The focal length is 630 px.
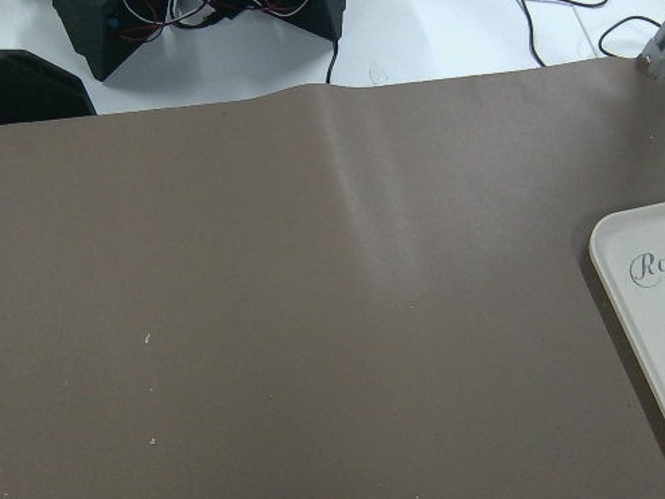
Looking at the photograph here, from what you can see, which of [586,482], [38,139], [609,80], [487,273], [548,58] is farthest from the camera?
[548,58]

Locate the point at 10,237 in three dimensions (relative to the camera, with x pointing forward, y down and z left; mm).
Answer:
(476, -9, 240)

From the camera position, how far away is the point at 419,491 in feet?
1.33

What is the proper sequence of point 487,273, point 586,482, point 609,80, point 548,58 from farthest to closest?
point 548,58 → point 609,80 → point 487,273 → point 586,482

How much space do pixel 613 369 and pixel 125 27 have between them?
1.857 ft

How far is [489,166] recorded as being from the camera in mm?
523

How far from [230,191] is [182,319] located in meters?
0.11

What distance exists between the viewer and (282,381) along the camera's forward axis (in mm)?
435

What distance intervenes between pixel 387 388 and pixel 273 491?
0.333 ft

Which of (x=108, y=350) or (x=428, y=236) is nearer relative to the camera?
(x=108, y=350)

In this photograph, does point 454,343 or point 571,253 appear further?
point 571,253

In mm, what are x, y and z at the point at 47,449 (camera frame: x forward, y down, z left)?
(409, 130, 184)

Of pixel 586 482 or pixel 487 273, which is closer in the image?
pixel 586 482

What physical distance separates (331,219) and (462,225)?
0.10 meters

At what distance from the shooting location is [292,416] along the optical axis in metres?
0.42

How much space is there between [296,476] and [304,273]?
0.14 meters

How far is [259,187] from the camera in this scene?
0.50m

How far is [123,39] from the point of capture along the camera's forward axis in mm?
660

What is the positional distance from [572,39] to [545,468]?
0.53m

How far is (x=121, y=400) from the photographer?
1.395 feet

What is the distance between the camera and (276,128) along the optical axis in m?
0.53

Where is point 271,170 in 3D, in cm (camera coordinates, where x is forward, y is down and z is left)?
(51.2, -6.4, 5.0)

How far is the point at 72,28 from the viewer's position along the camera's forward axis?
0.62 meters
